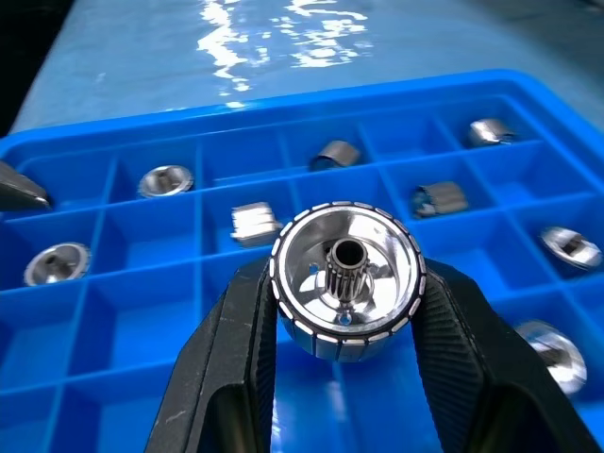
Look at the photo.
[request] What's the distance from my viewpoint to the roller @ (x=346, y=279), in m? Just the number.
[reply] 0.080
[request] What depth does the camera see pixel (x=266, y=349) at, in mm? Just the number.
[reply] 71
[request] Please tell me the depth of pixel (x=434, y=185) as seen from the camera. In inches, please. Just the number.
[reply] 7.5
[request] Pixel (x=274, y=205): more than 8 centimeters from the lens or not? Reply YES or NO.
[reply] YES
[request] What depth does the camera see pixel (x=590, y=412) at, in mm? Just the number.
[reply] 126
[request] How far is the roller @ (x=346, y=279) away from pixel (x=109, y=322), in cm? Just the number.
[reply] 12.8
